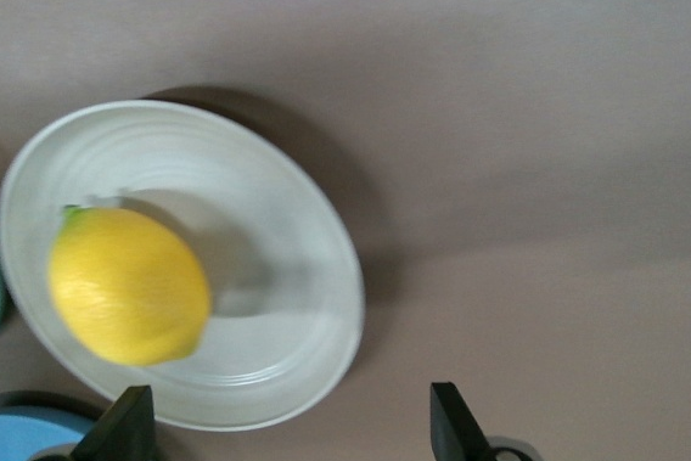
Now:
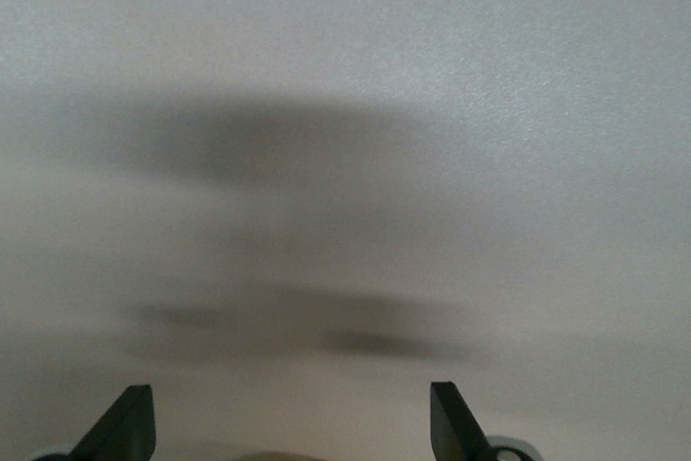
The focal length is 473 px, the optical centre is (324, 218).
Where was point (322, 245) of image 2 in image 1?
out of view
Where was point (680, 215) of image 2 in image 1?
out of view
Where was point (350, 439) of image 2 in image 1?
out of view
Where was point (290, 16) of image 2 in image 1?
out of view
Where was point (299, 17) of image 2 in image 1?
out of view
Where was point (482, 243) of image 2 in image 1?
out of view
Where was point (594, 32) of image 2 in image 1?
out of view
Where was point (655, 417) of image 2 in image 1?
out of view
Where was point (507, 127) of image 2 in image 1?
out of view
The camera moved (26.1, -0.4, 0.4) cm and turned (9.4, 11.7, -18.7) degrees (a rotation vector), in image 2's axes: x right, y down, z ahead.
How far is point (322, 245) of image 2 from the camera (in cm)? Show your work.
Match in image 1: out of view, so can't triangulate
Depth by eye ≈ 19.5 cm
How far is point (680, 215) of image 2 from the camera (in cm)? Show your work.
Match in image 1: out of view, so can't triangulate
Depth by eye ≈ 18.2 cm
